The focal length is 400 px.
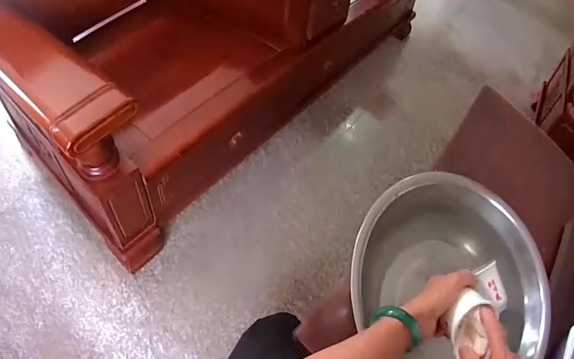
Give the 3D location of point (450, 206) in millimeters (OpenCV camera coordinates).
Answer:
(247, 33, 557)

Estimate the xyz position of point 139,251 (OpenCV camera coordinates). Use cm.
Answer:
(-37.1, 18.4, 95.5)

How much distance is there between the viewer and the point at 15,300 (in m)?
0.910

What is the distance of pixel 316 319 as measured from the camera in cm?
58.3

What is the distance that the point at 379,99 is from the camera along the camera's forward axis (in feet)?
4.958

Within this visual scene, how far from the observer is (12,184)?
1102mm

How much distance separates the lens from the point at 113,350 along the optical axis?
0.902 meters

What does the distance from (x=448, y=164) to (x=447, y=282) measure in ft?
1.121

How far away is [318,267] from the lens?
44.37 inches

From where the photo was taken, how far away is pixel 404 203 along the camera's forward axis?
20.91 inches

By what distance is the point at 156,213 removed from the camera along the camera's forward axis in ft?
3.078

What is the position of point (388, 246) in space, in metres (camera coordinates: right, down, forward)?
(0.142, 0.086, 0.526)

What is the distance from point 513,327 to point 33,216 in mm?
1279

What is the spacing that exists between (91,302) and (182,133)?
0.544 metres

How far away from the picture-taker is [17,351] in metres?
0.833
